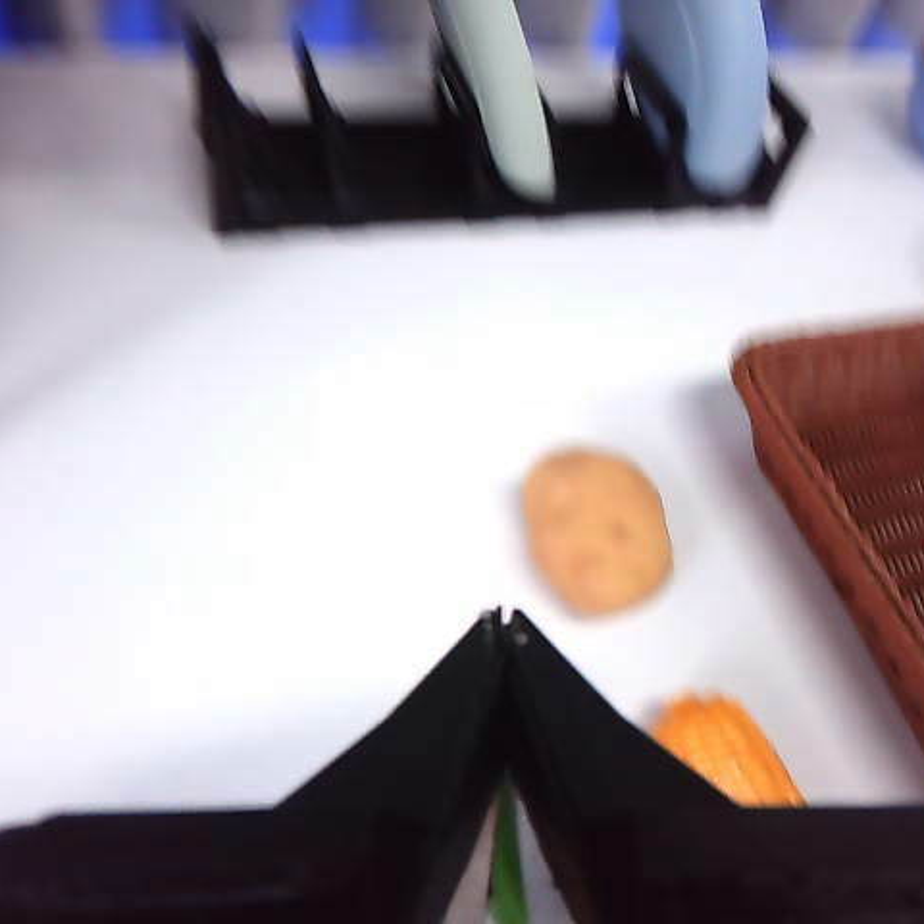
how far is the hand from the smooth tan potato located at (593, 511) at the finger tips
[A] 22.1 in
[B] 10.3 in
Answer: [B] 10.3 in
how far is the hand from the corn located at (713, 736) at the finger tips
[A] 6.2 in
[B] 9.4 in
Answer: [B] 9.4 in
